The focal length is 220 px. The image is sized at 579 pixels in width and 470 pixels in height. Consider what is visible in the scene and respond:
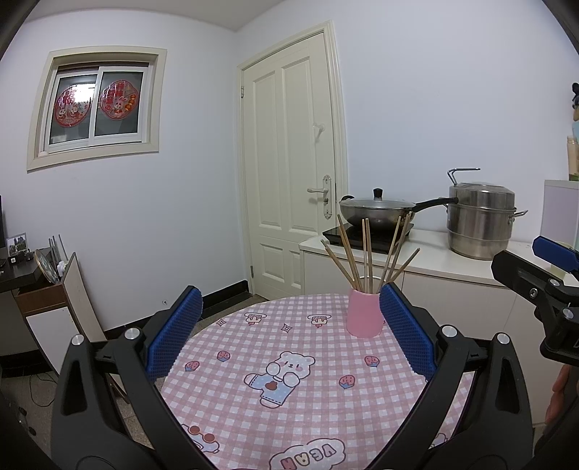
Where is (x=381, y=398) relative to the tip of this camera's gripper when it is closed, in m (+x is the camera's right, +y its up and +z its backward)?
(0.135, -0.228, -0.108)

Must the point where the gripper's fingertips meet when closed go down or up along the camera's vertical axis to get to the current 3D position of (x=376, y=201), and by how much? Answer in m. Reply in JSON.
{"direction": "up", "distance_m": 0.123}

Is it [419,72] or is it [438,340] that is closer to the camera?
[438,340]

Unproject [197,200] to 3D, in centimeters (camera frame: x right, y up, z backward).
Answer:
(-70.0, 17.0, -157.1)

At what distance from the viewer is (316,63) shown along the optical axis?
44.69 inches

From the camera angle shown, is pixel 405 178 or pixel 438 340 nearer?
pixel 438 340

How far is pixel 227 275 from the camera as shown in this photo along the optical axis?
184.0 cm

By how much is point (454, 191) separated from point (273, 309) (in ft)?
2.238

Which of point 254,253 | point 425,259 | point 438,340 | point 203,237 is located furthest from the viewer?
point 254,253

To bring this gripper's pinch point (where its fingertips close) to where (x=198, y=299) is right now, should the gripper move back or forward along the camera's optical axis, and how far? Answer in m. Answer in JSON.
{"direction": "back", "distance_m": 0.028}

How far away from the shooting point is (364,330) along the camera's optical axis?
1.279 feet

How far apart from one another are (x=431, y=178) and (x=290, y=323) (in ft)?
2.889

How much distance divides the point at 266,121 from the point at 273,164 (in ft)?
1.069

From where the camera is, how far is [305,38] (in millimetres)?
1132

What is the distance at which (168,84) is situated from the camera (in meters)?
1.237

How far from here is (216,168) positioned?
1.655 meters

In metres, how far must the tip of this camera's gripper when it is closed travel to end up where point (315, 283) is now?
0.710

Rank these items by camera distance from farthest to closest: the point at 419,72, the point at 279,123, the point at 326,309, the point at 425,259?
the point at 279,123
the point at 419,72
the point at 425,259
the point at 326,309

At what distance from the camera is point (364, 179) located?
1.110 metres

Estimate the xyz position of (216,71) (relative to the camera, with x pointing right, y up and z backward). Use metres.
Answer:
(-0.624, 1.281, -1.494)

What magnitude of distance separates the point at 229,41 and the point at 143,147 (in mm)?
1272

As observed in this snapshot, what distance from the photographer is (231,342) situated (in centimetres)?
39.9

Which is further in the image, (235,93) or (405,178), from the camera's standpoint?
(235,93)

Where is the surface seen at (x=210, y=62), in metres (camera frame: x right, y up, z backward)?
(-0.678, 1.348, -1.430)

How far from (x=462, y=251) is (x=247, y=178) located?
153.6 cm

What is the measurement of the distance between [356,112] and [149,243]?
1.536m

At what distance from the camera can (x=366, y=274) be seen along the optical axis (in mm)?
442
